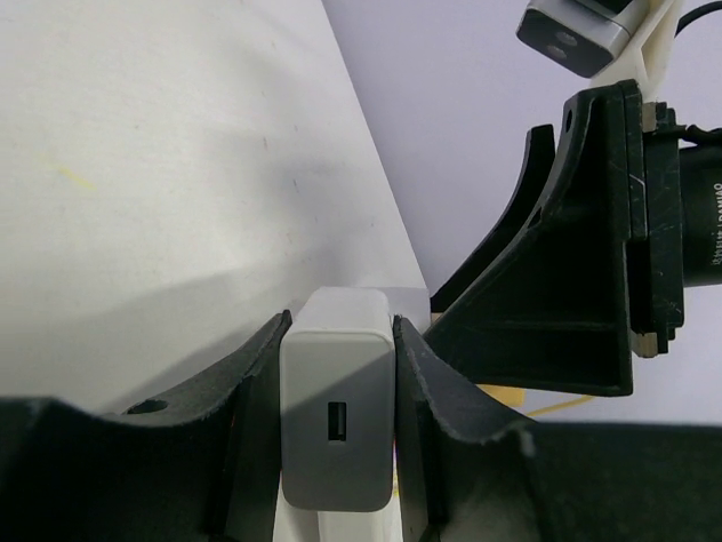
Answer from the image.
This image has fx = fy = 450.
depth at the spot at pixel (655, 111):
0.138m
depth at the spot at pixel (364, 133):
0.506m
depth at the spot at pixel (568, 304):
0.159m
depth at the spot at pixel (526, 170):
0.223m
